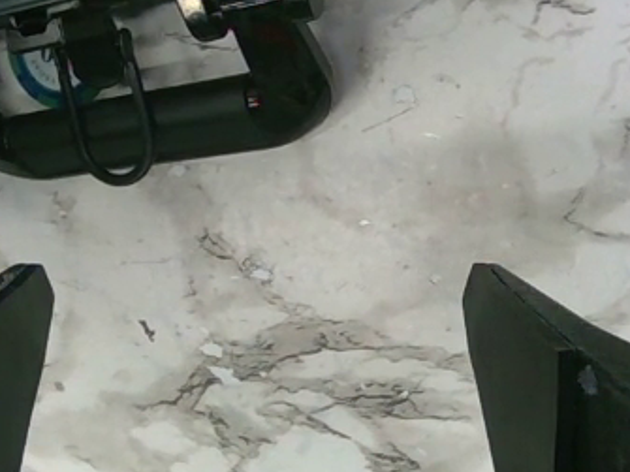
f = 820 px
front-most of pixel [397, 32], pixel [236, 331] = pixel [397, 32]
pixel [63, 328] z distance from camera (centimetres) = 31.8
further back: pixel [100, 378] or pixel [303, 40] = pixel [100, 378]
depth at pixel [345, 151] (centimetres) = 25.6
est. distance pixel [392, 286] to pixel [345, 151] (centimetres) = 4.7
